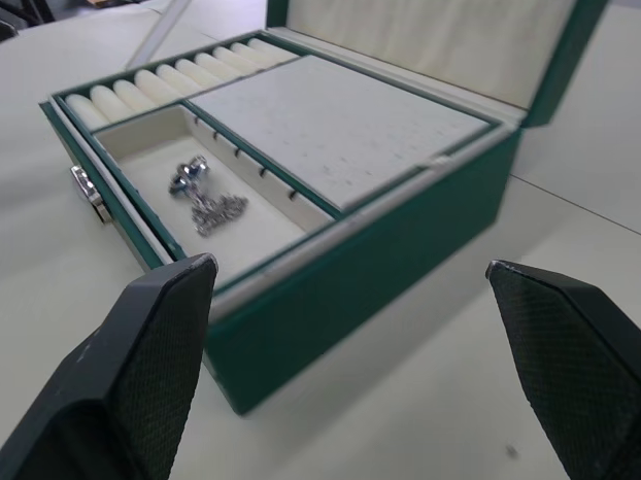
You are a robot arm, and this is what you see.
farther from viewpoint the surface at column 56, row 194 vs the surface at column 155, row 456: The surface at column 56, row 194
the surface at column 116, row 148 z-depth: 8.7 inches
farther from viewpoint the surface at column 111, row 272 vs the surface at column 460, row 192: The surface at column 111, row 272
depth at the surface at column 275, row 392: 6.4 inches
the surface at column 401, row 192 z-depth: 6.1 inches
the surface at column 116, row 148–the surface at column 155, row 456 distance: 7.8 inches
